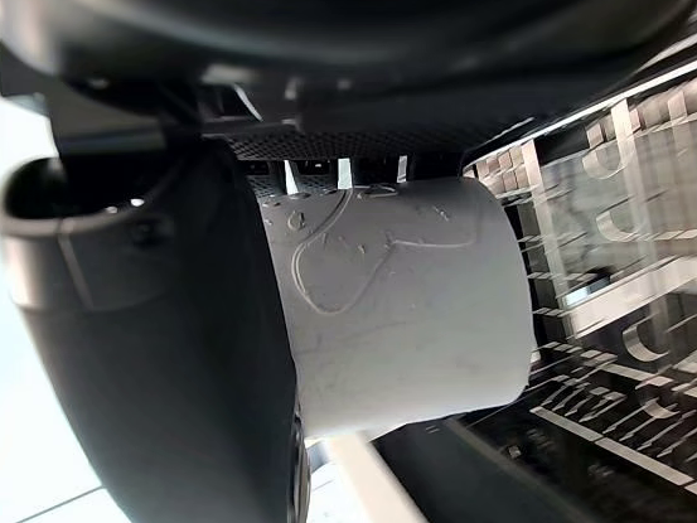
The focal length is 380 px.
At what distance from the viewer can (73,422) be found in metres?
0.05

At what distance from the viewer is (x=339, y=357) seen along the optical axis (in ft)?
0.27

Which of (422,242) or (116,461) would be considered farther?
(422,242)

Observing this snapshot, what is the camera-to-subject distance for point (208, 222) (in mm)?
52

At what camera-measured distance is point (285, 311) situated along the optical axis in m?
0.08

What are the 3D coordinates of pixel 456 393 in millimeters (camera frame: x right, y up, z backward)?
(25, -31, -89)

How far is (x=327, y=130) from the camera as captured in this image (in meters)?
0.06

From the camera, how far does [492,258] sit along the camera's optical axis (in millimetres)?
91

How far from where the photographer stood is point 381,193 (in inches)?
3.68

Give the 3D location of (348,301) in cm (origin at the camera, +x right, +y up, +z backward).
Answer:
(0.0, -0.9, -8.3)

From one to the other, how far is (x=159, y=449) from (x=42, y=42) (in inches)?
2.11

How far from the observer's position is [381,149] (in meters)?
0.08

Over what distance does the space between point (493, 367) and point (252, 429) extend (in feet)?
0.19

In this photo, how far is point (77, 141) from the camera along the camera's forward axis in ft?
0.16

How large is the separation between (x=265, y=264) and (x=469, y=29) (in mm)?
45

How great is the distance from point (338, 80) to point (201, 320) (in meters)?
0.04

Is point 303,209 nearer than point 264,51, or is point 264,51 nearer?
point 264,51

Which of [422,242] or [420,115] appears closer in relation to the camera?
[420,115]

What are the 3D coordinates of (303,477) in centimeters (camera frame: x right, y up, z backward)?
(-1.0, -4.5, -8.0)

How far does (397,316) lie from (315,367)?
0.02 metres
